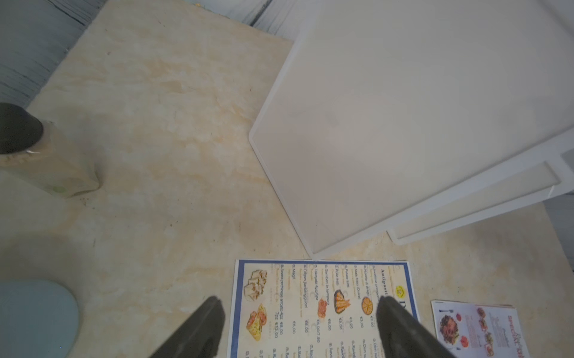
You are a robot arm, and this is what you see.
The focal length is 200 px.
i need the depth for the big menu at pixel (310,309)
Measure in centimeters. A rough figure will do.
28 centimeters.

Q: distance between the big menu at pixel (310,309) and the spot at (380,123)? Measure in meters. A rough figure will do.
0.24 meters.

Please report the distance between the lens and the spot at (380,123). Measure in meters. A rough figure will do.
0.18 meters.

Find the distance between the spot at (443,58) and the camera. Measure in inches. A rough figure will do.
6 inches.

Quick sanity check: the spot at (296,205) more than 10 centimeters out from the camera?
Yes.

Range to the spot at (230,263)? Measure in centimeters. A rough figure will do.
27 centimeters.

